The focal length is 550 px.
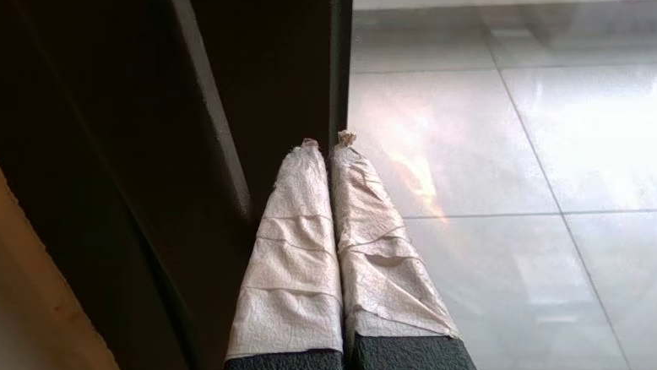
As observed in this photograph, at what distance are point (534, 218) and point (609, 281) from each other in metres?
0.220

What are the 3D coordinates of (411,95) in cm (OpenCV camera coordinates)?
(25.2, -27.6, 174.3)

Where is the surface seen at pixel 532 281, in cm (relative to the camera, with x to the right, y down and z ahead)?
(46.1, 22.2, 129.6)

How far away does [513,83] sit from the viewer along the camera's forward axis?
70.35 inches

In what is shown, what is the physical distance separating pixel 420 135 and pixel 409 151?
75mm

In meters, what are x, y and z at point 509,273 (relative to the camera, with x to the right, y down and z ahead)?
(0.415, 0.206, 1.312)

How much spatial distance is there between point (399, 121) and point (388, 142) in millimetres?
101

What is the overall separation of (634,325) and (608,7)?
1236mm

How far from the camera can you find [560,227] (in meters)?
1.405

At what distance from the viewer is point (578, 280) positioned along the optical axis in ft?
4.278

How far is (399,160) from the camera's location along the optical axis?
1555 millimetres

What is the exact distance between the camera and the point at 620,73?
1826mm

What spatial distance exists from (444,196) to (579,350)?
1.567ft

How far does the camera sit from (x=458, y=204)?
1.448 metres

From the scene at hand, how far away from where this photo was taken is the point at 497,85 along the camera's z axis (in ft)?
5.840

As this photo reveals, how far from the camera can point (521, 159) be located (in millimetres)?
1565

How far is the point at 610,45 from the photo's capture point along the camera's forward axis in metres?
1.919
